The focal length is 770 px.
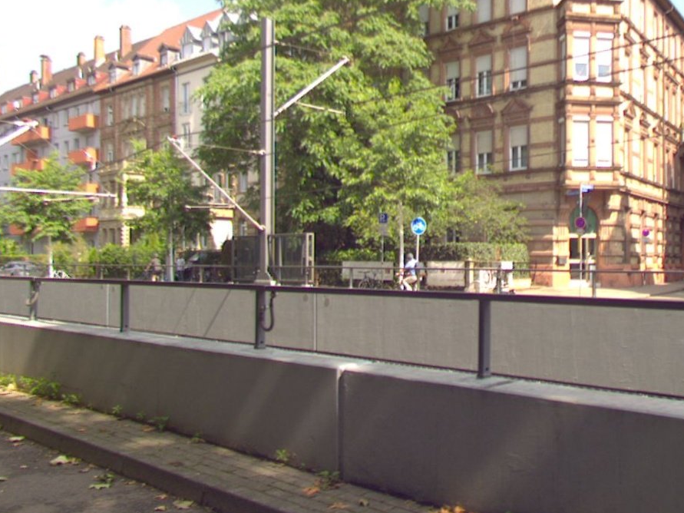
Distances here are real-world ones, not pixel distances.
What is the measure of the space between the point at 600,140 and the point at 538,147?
9.61ft

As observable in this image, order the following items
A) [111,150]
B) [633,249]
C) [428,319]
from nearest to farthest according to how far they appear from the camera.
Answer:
[428,319], [633,249], [111,150]

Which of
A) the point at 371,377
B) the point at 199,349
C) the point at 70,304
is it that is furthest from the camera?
the point at 70,304

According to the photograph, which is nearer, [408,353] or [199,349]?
[408,353]

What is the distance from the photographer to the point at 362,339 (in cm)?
1611

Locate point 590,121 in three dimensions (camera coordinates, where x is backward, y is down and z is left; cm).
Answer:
(-3330, -592, -1122)

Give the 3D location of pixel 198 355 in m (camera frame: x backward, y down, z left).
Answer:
(-20.94, 2.51, 3.67)

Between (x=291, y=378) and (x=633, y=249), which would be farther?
(x=633, y=249)

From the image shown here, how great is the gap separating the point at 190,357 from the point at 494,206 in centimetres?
2008

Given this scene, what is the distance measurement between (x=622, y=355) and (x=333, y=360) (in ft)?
22.6

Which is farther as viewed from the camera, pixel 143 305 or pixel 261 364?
pixel 143 305

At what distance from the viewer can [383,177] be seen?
2835 cm

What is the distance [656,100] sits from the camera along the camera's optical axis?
41.3m

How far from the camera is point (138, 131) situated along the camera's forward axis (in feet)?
208

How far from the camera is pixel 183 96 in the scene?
59173 mm

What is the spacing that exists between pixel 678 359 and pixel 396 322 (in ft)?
19.5

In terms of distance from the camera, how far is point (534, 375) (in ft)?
42.1

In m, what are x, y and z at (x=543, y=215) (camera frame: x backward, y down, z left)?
(-34.67, -1.84, -9.41)

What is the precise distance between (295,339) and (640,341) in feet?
28.2

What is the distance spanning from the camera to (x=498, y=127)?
36788 millimetres

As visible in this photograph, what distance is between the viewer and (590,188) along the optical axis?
3328 cm

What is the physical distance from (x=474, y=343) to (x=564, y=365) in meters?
1.92

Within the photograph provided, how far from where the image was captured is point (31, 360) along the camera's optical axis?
26.3 feet
